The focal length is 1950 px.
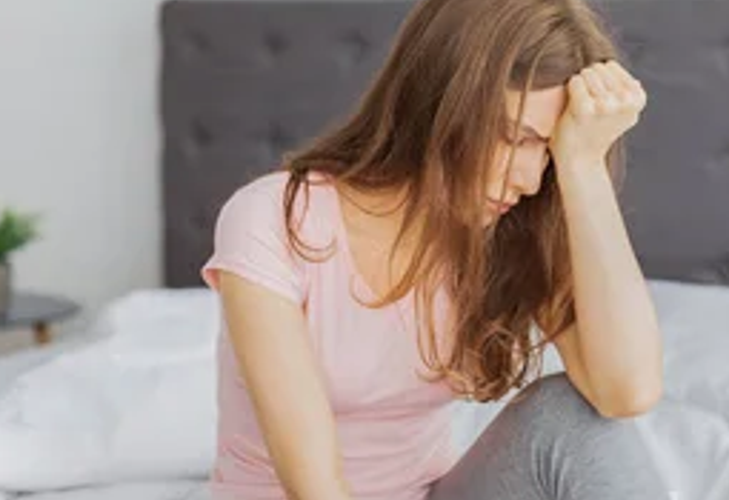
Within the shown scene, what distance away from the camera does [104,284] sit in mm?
4003

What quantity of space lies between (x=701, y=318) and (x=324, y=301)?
131cm

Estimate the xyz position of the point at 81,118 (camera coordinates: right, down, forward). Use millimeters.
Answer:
(-581, -270, 3996)

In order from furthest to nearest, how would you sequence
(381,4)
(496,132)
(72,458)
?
(381,4)
(72,458)
(496,132)

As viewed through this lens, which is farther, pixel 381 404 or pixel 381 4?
pixel 381 4

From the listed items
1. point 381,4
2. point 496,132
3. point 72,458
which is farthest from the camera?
point 381,4

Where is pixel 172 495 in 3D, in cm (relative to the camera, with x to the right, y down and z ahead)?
(-23, 29, 229)

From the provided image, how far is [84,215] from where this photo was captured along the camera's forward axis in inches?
158

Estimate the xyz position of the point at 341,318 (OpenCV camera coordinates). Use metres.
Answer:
(-0.02, 0.06, 1.76)

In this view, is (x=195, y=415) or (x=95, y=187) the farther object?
(x=95, y=187)

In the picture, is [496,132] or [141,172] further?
[141,172]

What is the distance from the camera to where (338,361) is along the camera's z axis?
5.80 feet

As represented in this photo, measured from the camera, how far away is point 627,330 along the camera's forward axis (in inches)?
66.7

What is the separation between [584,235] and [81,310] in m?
2.20

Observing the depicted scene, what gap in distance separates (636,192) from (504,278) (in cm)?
143

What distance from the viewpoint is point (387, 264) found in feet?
5.80

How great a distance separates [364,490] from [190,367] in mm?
712

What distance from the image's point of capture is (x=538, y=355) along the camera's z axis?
6.09 feet

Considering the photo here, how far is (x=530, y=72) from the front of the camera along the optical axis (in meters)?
1.68

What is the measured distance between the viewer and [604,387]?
5.48ft

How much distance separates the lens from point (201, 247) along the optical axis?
3.73 m

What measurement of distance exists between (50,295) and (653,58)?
138 cm

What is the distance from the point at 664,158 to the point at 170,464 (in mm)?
1169
